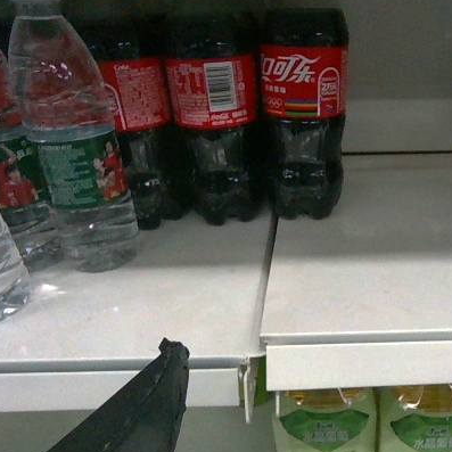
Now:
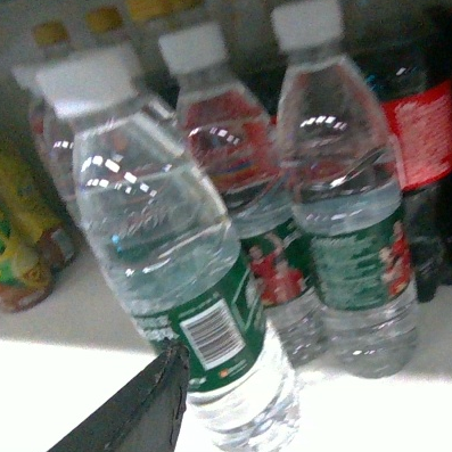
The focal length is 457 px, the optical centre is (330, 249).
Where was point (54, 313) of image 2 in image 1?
out of view
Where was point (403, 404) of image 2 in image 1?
[117, 284]
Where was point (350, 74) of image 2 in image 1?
[66, 28]
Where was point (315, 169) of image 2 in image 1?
[38, 91]
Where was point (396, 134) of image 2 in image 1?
[114, 86]
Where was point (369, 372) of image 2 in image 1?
[93, 267]
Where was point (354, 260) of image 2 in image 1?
[72, 164]
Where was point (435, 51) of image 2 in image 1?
[145, 34]
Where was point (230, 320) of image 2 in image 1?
out of view
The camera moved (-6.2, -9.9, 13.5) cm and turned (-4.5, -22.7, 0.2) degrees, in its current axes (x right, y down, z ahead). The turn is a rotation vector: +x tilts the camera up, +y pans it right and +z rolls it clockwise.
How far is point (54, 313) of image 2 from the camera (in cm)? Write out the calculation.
Same point in image 1: out of view, so can't triangulate
Depth by eye ≈ 46.5 cm
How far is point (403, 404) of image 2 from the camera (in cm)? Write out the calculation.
Same point in image 1: (117, 284)
Lens distortion: small
Corrected for the turn = (117, 284) rotated by (4.5, 22.7, -0.2) degrees = (312, 246)
Disparity in y = 246 - 404 = -158 px
Pixels from centre = 246 - 249 = -3 px
Depth = (focal length × move down - pixels from centre × move ahead) / disparity = (457 × (-9.9) - (-3) × 13.5) / (-158) = (-4524.3 - (-40.5)) / (-158) = -4483.8 / (-158) = 28.4 cm
